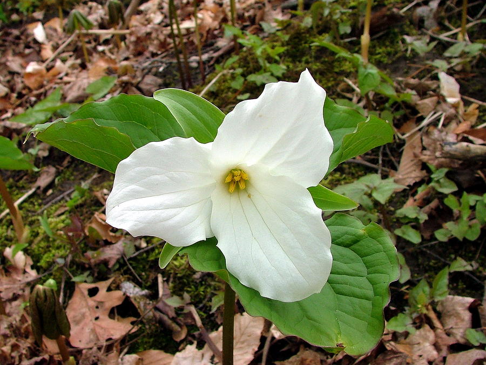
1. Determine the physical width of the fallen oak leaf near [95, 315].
42 mm
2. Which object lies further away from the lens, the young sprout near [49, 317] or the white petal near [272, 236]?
the young sprout
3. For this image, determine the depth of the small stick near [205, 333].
340 mm
